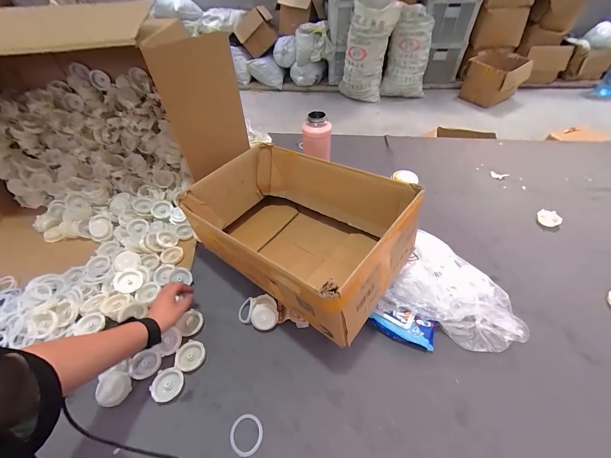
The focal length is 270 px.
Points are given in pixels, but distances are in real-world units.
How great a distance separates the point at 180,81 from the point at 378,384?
1240 millimetres

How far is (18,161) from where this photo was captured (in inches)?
33.85

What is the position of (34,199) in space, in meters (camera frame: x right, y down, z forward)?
(-0.898, -0.099, 0.890)

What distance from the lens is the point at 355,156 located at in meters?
1.236

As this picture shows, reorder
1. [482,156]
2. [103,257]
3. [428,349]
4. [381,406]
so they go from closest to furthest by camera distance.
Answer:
[381,406]
[428,349]
[103,257]
[482,156]

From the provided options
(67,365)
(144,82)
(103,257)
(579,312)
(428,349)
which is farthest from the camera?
(144,82)

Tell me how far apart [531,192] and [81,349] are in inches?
50.04

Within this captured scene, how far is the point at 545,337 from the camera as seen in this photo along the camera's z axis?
1.921 feet

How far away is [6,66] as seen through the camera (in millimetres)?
864

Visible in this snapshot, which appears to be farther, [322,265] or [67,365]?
[322,265]

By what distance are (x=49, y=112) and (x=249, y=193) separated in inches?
27.82

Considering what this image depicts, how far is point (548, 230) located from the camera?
2.628 ft

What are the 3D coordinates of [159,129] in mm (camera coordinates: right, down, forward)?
(-502, -342, 923)

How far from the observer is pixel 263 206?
2.832ft

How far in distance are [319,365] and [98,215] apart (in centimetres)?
77.6

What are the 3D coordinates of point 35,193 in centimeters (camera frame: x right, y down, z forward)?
(-87.9, -11.6, 87.3)

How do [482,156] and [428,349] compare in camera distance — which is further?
[482,156]

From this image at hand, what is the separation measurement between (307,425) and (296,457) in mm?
48

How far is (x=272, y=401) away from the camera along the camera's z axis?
518 mm

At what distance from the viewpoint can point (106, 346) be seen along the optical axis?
434mm

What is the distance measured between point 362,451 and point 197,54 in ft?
3.845

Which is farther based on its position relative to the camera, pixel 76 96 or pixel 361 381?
pixel 76 96

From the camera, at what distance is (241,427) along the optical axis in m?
0.487
